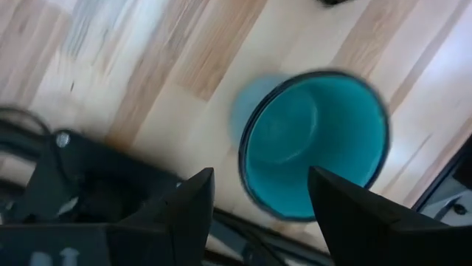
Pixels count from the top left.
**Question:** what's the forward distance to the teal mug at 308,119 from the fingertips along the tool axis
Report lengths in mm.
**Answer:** Looks like 148 mm.

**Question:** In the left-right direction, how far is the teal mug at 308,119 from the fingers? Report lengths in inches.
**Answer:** Best guess: 2.5 in to the right.

